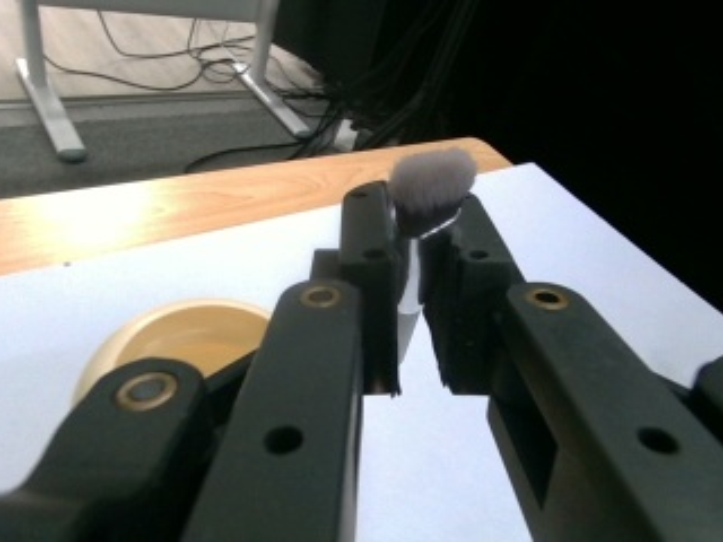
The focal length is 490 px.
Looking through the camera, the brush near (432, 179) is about 4 inches away.
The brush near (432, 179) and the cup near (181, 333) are 7 inches apart.
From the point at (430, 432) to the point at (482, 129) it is 59 inches.
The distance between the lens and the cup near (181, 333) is 9 inches.
